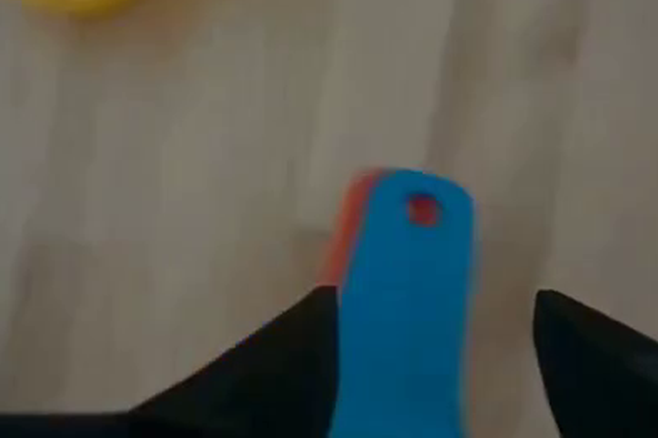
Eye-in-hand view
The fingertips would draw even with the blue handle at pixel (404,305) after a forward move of 0.02 meters.
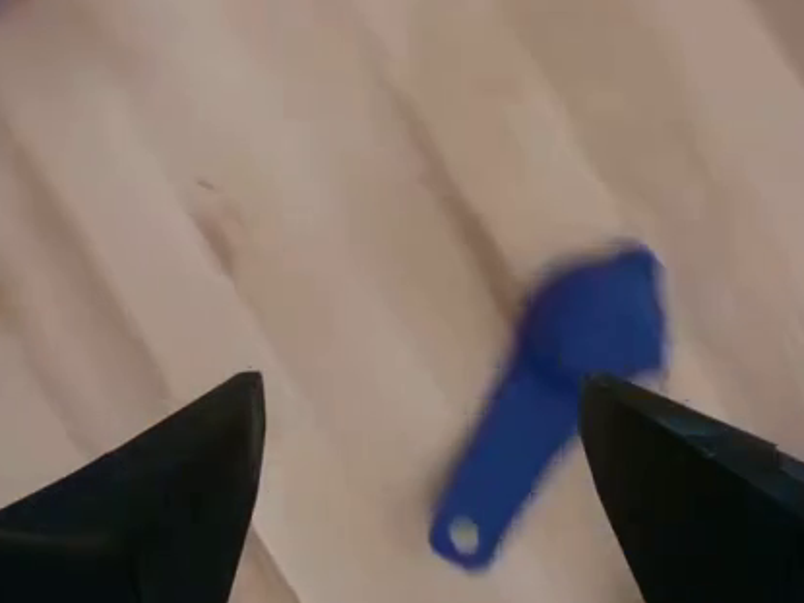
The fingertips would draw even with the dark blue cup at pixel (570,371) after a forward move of 0.10 meters.
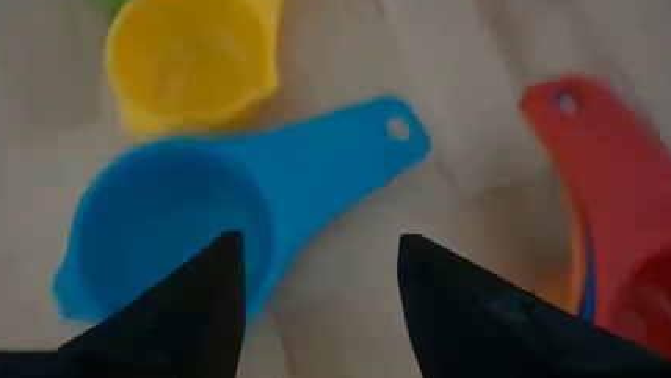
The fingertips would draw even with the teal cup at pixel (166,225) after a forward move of 0.07 meters.
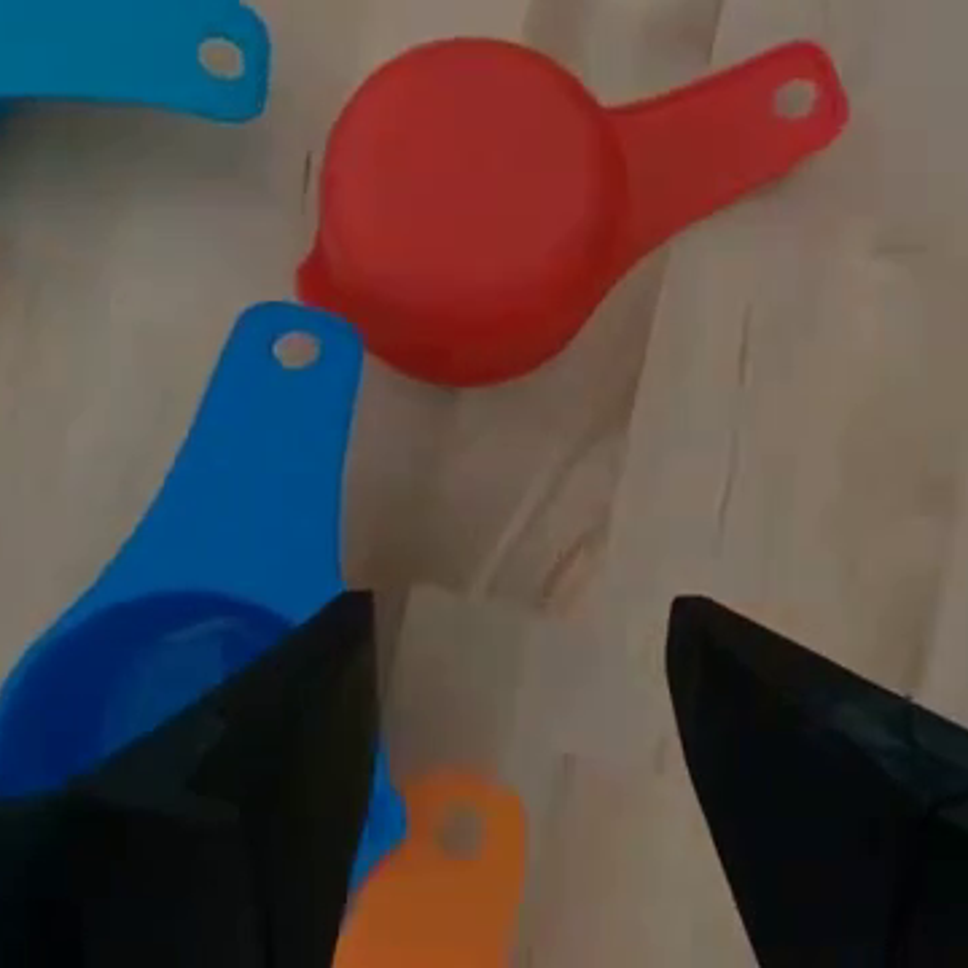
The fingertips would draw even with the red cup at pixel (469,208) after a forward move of 0.09 meters.
